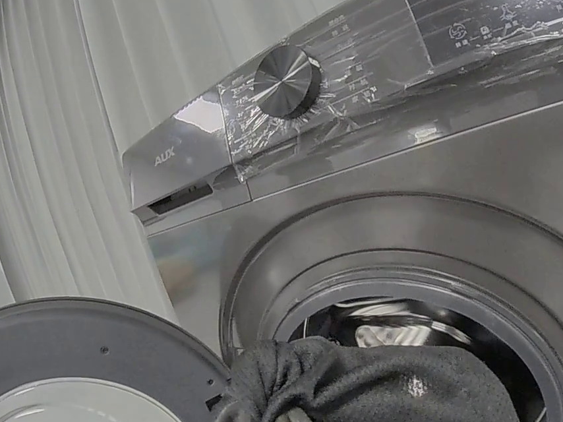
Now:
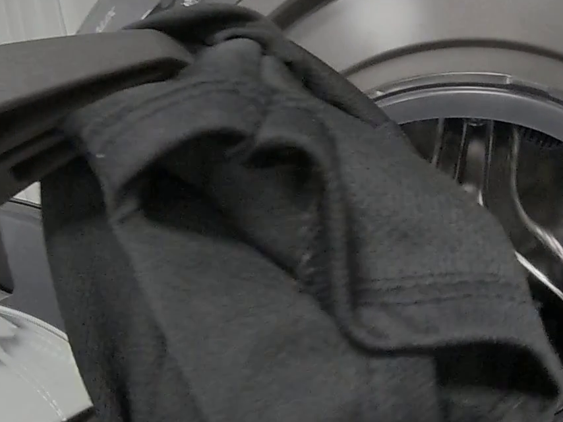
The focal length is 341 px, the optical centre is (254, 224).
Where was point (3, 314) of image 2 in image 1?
[103, 382]
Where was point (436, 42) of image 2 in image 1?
[405, 250]
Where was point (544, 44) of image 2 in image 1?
[472, 265]
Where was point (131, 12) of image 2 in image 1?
[189, 162]
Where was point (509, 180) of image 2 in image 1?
hidden
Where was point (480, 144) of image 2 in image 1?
hidden
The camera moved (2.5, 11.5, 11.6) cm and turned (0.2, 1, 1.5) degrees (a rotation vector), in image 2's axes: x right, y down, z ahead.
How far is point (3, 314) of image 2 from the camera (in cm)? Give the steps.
In image 1: (103, 382)
Lens distortion: too large to triangulate
Estimated depth ≈ 22.7 cm
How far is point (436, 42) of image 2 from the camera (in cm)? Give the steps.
In image 1: (405, 250)
Lens distortion: too large to triangulate
Estimated depth ≈ 15.3 cm
